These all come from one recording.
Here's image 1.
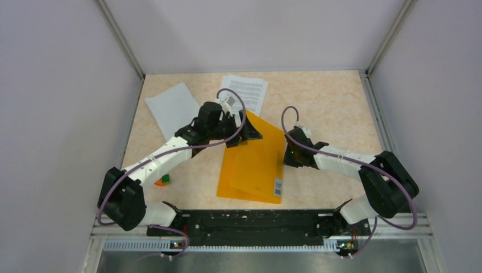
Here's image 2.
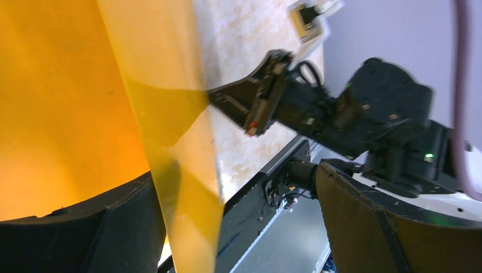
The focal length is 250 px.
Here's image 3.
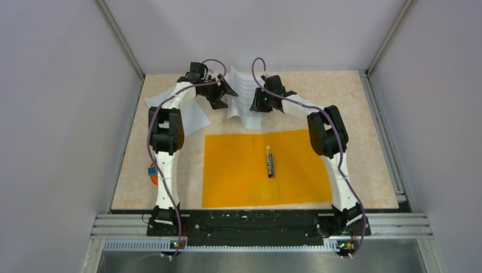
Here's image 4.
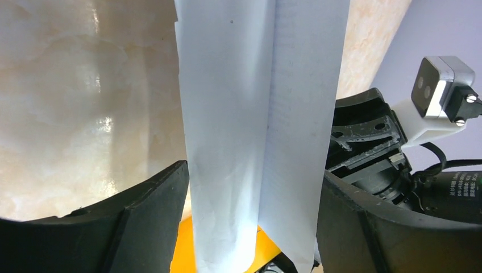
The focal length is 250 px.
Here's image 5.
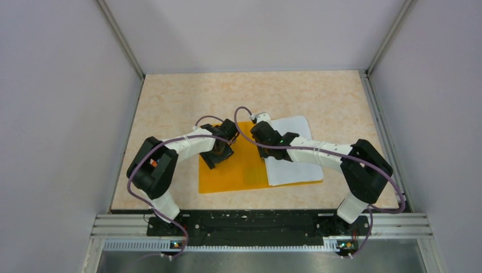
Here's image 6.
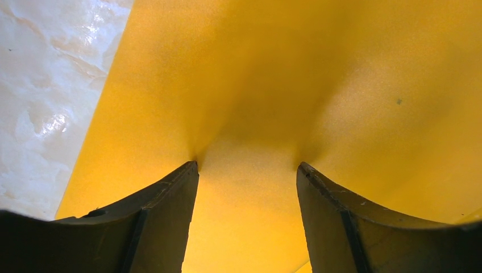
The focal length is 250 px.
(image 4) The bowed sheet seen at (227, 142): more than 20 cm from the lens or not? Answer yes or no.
No.
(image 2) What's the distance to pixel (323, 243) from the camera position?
85.9 cm.
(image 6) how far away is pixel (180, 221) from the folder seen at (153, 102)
6.2 cm.
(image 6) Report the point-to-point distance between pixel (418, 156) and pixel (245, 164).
10.0 cm.
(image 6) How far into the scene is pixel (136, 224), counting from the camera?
7.0 cm.
